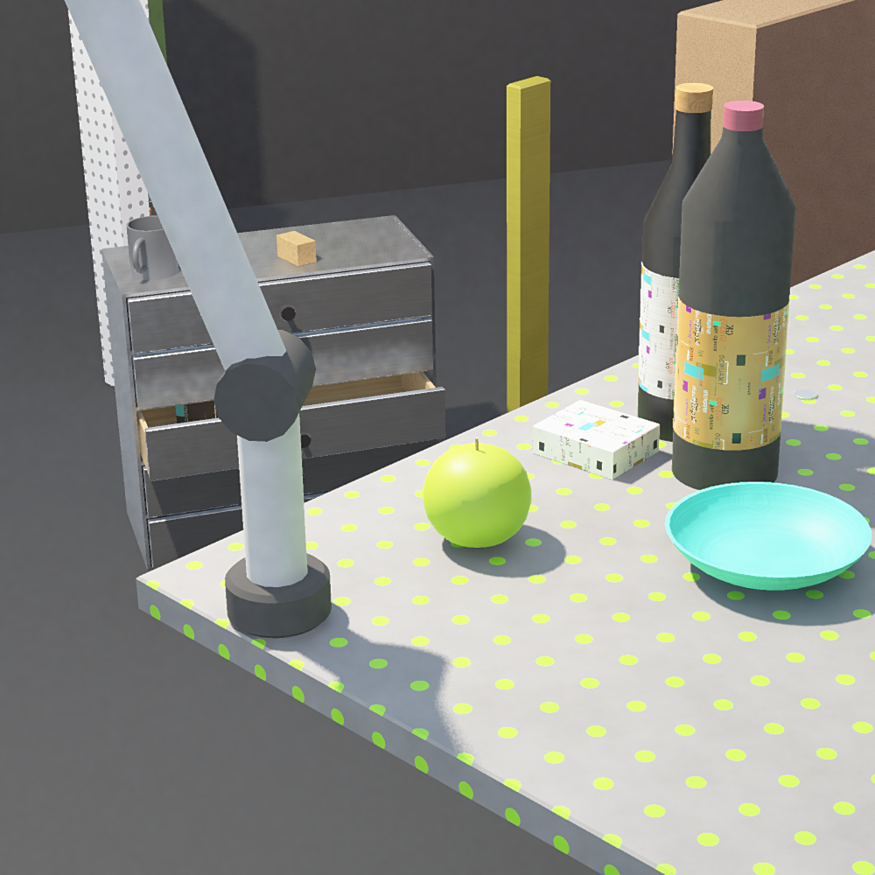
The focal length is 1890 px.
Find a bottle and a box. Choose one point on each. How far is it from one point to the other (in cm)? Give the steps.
Bottle: at (732, 311), depth ≈ 147.1 cm
Box: at (596, 439), depth ≈ 157.6 cm
Difference in the image plane ≈ 14.0 cm
Depth difference = 157.6 - 147.1 = 10.5 cm
Total distance = √(difference in the image plane² + depth difference²) = √(14.0² + 10.5²) = 17.5 cm
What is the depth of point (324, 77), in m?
4.90
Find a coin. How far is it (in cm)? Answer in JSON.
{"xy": [805, 395], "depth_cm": 171.1}
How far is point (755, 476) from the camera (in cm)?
153.6
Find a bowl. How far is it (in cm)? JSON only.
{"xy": [767, 535], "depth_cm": 146.6}
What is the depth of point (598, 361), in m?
3.99
